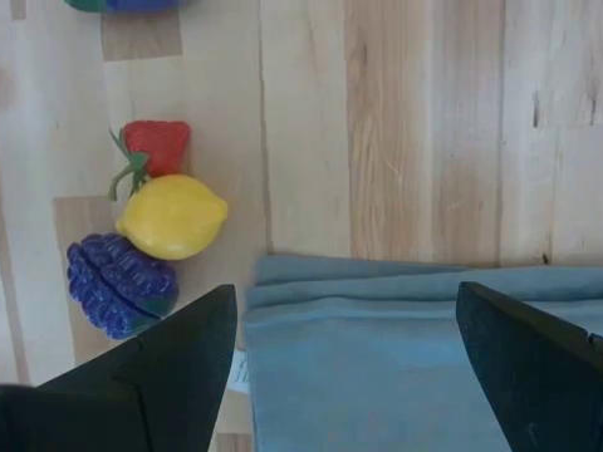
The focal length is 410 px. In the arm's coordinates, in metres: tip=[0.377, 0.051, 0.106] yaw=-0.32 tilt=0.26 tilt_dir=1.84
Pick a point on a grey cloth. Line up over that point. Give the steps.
Grey cloth: pixel (396, 364)
Going straight down, the gripper lands at: (360, 231)
Gap right in the picture ≈ 0.020 m
Gap up in the picture ≈ -0.071 m
Picture right, in the arm's axes = (cos(yaw), sin(yaw)) = (cos(-0.32), sin(-0.32)) = (0.949, -0.315)
Picture up, in the arm's axes = (-sin(yaw), cos(yaw)) = (0.315, 0.949)
Move = gap right * picture right + gap up * picture up = 0.020 * (0.949, -0.315) + (-0.071) * (0.315, 0.949) = (-0.003, -0.074) m
Goal = tip + move = (0.377, 0.051) + (-0.003, -0.074) = (0.374, -0.023) m
Length of the move = sqrt((-0.003)^2 + (-0.074)^2) = 0.074 m
Already lined up (within 0.02 m)? 0.074 >= 0.02, so no
